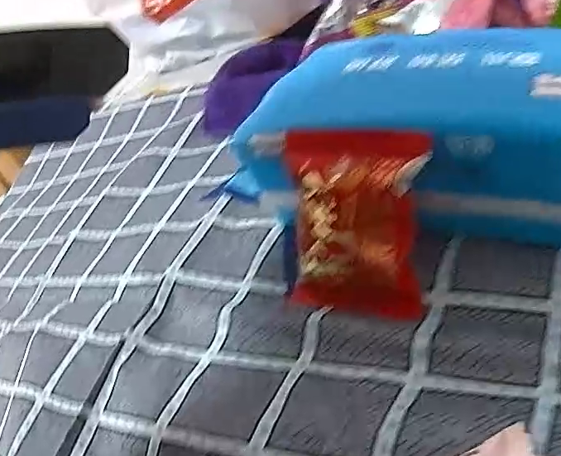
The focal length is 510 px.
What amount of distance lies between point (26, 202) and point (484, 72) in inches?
16.42

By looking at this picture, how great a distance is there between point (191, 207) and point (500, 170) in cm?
18.0

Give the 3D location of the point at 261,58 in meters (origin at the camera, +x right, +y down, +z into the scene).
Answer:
(-0.017, -0.121, 0.348)

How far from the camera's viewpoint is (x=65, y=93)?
11.0 centimetres

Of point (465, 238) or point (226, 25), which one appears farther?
point (226, 25)

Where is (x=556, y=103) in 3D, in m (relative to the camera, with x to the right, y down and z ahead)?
(0.082, -0.044, 0.141)

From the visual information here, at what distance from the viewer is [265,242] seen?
23.6 cm

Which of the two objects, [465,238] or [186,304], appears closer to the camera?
[465,238]

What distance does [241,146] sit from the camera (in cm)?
20.8

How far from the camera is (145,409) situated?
0.604ft

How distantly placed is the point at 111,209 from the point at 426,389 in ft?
0.85

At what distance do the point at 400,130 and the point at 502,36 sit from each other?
69mm

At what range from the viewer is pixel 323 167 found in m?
0.18

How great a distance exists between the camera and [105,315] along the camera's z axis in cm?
24.4

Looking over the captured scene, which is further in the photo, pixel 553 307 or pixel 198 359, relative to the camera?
pixel 198 359

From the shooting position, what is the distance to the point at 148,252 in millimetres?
273

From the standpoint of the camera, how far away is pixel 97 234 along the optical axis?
32.1cm
